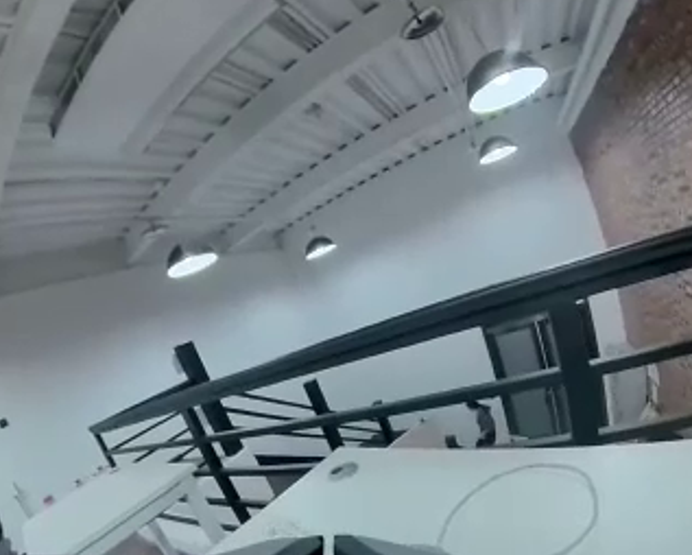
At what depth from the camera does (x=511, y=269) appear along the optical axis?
16.909 ft

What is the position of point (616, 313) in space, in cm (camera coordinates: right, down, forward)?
(422.0, 30.5, 438.0)

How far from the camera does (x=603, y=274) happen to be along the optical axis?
588 mm

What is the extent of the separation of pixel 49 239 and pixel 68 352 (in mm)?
1248

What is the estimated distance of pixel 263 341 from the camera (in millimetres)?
5391

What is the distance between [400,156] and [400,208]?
879 millimetres

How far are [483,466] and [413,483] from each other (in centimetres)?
11.5

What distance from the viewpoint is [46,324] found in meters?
2.767

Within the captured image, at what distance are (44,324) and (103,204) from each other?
1418 mm

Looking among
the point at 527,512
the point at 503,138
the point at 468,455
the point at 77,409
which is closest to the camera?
the point at 527,512

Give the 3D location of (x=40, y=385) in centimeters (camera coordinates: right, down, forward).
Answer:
(-312.8, 88.0, 246.7)

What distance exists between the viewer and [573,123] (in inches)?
163.68

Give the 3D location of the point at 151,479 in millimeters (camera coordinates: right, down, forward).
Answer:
(-703, 677, 901)

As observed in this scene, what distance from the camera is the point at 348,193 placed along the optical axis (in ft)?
20.781

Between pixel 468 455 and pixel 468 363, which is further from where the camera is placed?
pixel 468 363

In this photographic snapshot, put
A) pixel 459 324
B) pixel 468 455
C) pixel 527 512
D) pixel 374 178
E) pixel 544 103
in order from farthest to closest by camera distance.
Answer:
pixel 374 178
pixel 544 103
pixel 459 324
pixel 468 455
pixel 527 512

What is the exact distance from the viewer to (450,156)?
18.007 ft

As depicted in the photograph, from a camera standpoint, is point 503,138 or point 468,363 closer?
point 503,138

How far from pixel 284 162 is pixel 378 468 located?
420.5 centimetres

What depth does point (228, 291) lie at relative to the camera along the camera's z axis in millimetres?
5152

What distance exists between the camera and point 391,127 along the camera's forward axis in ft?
13.753

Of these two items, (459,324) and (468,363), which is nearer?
(459,324)

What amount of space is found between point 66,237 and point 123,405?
6.594ft
